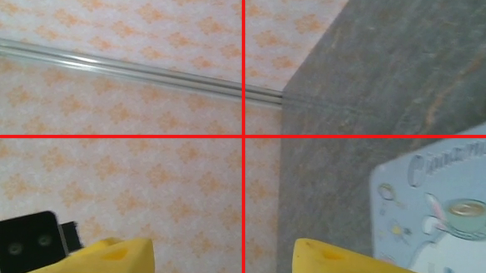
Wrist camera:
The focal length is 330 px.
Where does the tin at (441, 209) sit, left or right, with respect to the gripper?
Right
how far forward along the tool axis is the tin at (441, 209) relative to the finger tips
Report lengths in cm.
9.3 centimetres
